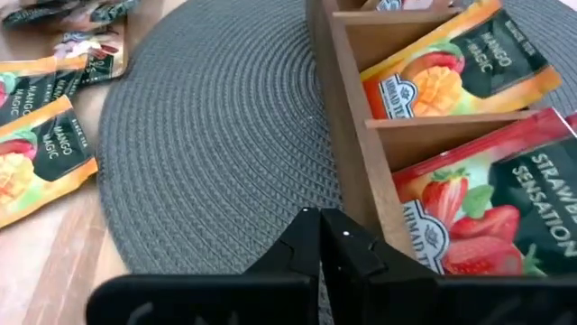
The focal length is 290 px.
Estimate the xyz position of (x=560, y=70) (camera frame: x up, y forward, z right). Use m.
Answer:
(0.066, 0.208, 0.191)

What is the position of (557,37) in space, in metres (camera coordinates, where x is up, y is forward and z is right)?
(0.100, 0.232, 0.210)

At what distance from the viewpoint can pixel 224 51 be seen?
22.8 centimetres

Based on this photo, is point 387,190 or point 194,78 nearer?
point 387,190

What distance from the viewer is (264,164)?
0.17 metres

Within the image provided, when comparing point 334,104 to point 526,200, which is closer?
point 526,200

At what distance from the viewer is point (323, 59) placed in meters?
0.19

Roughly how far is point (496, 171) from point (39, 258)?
202 millimetres

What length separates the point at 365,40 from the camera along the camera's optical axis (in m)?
0.17

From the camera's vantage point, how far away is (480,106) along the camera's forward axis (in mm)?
132

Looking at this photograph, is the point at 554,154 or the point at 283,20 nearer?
the point at 554,154

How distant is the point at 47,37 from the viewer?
224mm

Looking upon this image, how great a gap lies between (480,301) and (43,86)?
0.825ft

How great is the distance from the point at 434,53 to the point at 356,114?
2.48 inches

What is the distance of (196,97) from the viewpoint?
0.655 feet

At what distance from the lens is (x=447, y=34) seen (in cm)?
15.1

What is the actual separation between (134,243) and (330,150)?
113mm

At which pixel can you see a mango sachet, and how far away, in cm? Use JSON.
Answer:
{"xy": [451, 67], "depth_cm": 14.4}

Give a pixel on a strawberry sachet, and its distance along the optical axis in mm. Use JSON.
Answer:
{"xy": [505, 208], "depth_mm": 102}
